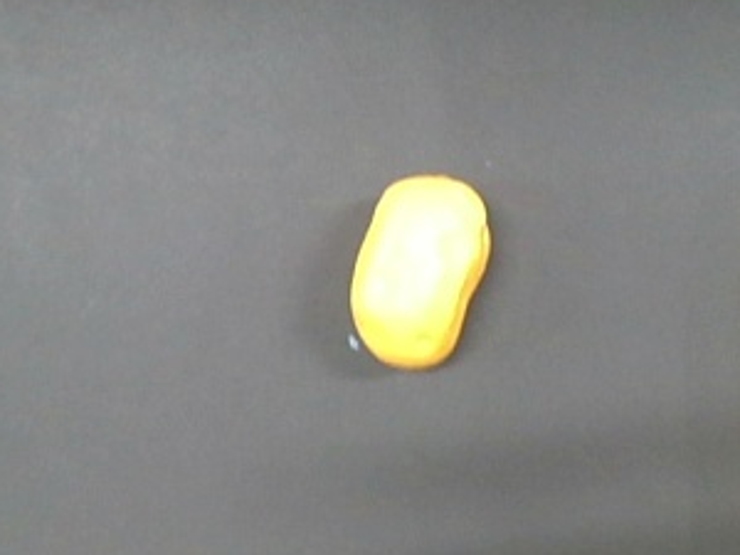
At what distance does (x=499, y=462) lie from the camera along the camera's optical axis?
1.647ft

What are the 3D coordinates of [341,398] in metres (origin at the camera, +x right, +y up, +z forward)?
(-0.015, -0.064, 0.498)

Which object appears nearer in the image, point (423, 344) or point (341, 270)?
point (423, 344)

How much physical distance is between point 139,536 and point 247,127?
21.9 centimetres

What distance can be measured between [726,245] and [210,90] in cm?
27.8

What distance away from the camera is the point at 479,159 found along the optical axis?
1.641ft

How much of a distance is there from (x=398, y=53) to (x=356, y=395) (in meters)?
0.175

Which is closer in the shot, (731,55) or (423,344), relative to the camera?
(423,344)

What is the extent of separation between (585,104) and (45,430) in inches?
12.77

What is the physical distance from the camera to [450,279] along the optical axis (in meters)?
0.455

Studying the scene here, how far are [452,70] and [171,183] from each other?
15.3 centimetres

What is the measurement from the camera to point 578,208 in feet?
1.649

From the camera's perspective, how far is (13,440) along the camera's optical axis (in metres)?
0.489

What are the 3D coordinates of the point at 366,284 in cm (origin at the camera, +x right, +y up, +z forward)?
(-0.2, -0.5, 46.3)

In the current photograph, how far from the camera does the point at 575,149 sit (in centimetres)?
50.2

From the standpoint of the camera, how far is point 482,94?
0.500 meters

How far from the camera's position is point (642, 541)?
1.659ft

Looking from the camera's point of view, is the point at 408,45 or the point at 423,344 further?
the point at 408,45

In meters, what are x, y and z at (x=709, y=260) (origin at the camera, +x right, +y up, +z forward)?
(0.179, 0.008, 0.505)

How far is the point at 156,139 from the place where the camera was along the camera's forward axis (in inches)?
19.36

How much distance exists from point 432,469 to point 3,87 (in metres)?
0.289
